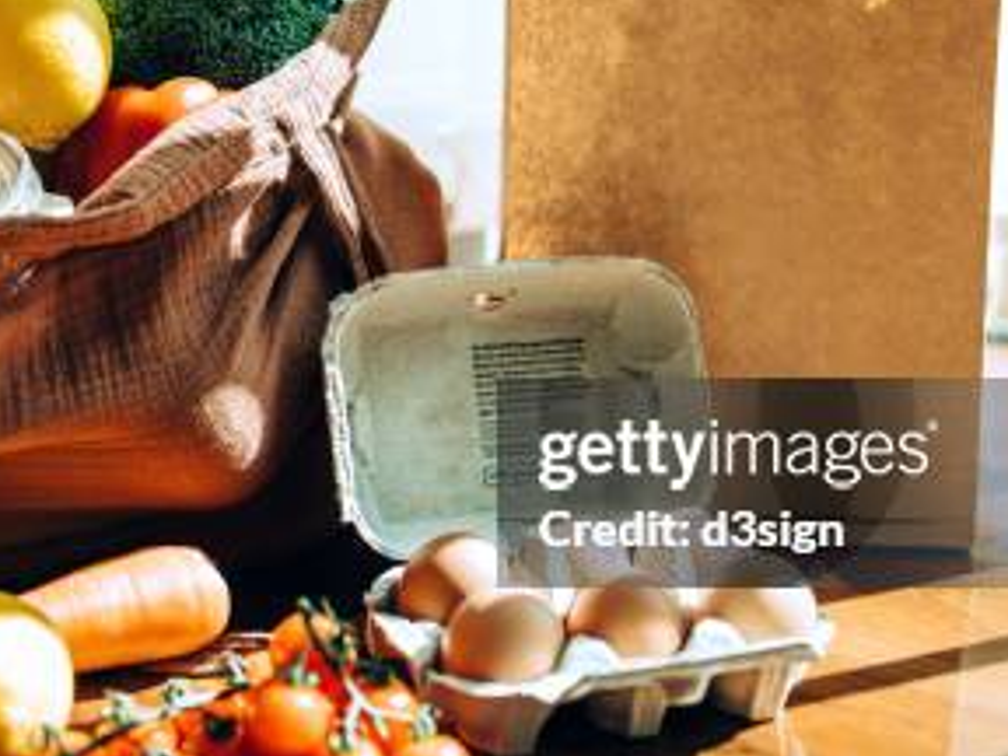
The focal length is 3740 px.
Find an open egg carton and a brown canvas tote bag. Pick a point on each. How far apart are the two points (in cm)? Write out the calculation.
Open egg carton: at (453, 470), depth ≈ 147.5 cm
Brown canvas tote bag: at (15, 320), depth ≈ 138.9 cm
Gap in the image plane ≈ 17.7 cm
Depth gap = 147.5 − 138.9 = 8.6 cm
Total distance = √(gap in the image plane² + depth gap²) = √(17.7² + 8.6²) = 19.7 cm
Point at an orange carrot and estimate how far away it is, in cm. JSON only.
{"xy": [106, 614], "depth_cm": 137.6}
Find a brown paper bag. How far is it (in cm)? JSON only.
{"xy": [764, 117], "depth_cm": 146.2}
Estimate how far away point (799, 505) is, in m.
1.504
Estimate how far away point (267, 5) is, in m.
1.528
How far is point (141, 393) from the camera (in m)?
1.398
